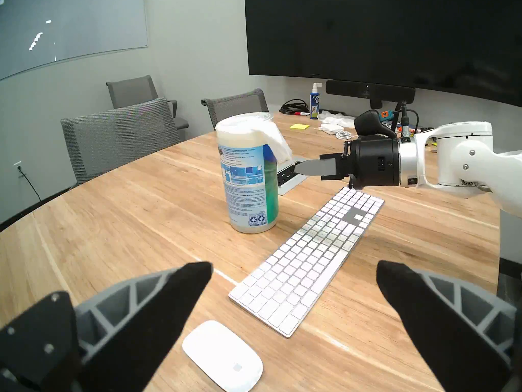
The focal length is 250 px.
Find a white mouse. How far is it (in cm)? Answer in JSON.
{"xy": [219, 353], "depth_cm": 28.3}
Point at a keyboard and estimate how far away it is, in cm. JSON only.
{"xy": [283, 289], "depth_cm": 37.8}
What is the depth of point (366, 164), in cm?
35.3
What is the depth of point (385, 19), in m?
1.04
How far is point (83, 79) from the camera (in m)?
1.77
